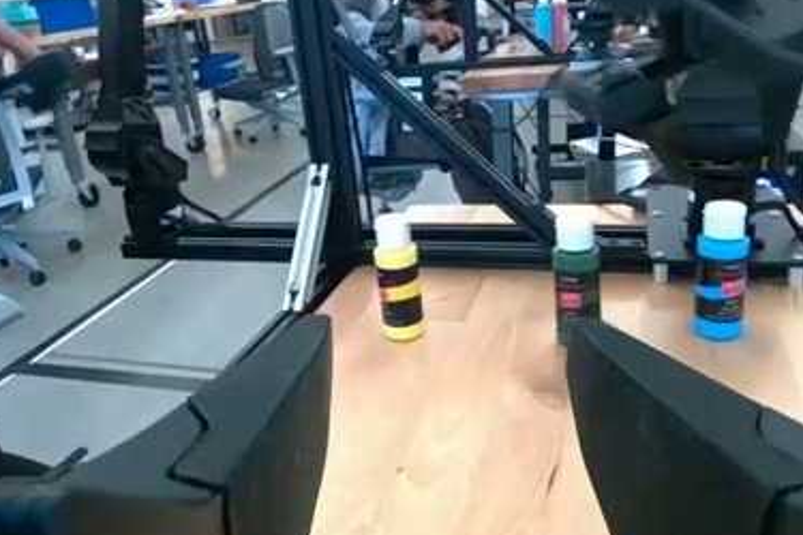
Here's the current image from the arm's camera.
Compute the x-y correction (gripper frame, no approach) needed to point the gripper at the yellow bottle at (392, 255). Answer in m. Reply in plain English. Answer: Aligning the claw with the yellow bottle at (392, 255) in the tool frame takes 0.012 m left and 0.154 m down.
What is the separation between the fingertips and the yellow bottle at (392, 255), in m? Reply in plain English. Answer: Measured from the fingertips, the yellow bottle at (392, 255) is 0.430 m away.
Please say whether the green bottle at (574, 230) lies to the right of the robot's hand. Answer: Yes.
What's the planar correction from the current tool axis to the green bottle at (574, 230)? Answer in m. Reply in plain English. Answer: To center the green bottle at (574, 230) on the tool axis, the gripper moves 0.119 m right and 0.121 m down.
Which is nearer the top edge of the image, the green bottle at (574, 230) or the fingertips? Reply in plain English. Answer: The green bottle at (574, 230) is closer to the top edge than the fingertips.
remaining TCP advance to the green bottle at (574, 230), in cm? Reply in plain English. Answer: Ignoring sideways offset, the green bottle at (574, 230) is ahead of the fingertips along the tool axis by 37.1 cm.
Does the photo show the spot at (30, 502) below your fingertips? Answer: Yes.
